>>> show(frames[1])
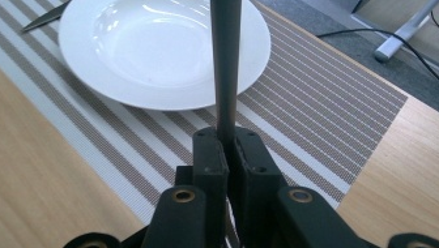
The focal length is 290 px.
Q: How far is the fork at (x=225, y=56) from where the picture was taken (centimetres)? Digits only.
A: 7.1
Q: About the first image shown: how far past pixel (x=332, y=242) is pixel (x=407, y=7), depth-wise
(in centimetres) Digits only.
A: 159.9
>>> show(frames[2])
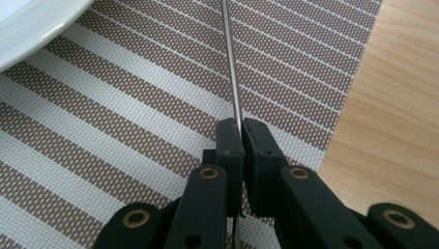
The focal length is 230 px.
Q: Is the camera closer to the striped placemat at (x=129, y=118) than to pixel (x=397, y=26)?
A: yes
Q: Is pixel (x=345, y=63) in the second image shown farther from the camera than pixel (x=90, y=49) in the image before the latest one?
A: no
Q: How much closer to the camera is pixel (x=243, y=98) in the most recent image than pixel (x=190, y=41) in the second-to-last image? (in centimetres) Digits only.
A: 20.2
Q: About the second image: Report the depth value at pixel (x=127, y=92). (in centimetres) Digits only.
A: 11.9
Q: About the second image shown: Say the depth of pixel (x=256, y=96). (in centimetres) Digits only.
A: 12.3
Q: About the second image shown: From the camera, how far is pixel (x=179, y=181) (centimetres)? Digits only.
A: 10.7
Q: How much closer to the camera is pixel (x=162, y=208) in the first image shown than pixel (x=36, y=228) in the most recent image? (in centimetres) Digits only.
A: 3.3
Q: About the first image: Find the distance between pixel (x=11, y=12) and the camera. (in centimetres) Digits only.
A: 31.5
